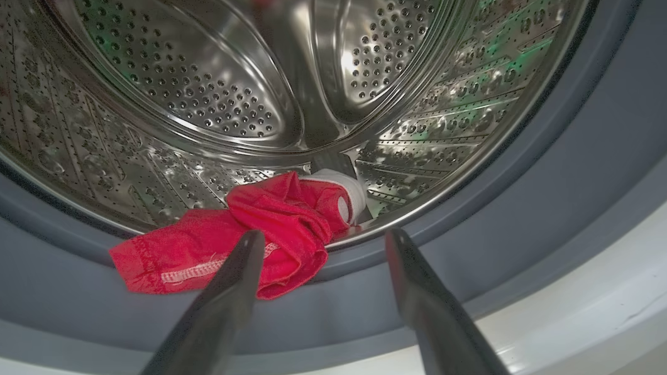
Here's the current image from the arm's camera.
Measure how much further back the spot at column 583, row 364 is relative to the spot at column 558, row 274.

44 millimeters

Tell me how far into the scene the spot at column 298, row 306 sits, measured from the camera.

217 millimeters

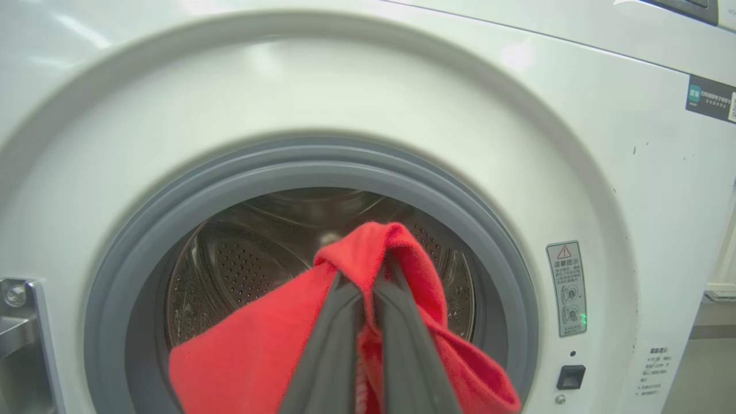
Measure how much further back the spot at column 68, row 276 is relative to the spot at column 64, row 88.

26 millimeters

Tell me how far into the scene the spot at column 433, row 123 sits, measured from the camera.

179 millimeters

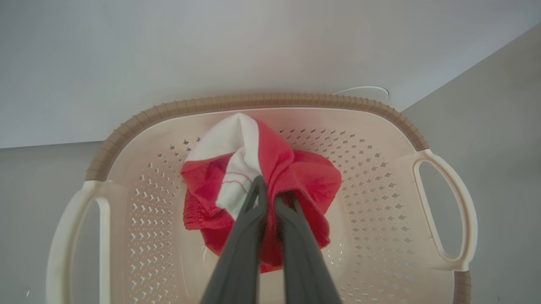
Measure how much further back the spot at column 43, row 255 is relative to the spot at column 132, row 96.

71 millimeters

Tell me how far into the scene the basket wall at column 371, row 169 sits, measured from the camera.

239 millimeters

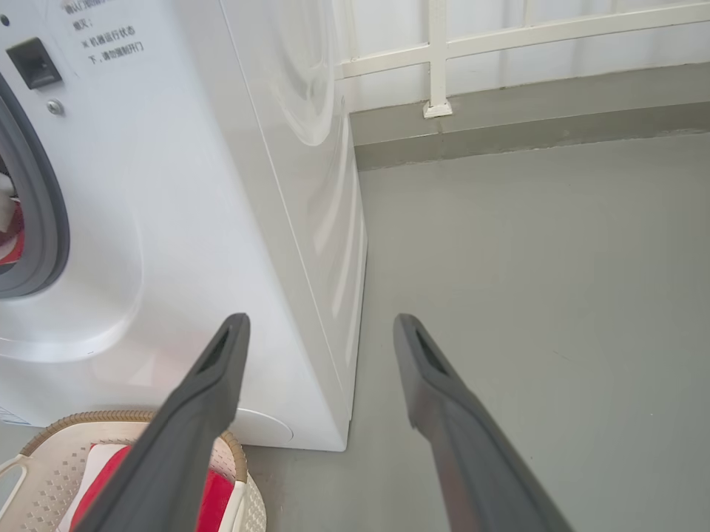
Tell me how far into the scene the low grey ledge at column 577, row 126 sits, measured from the camera.

882 millimeters

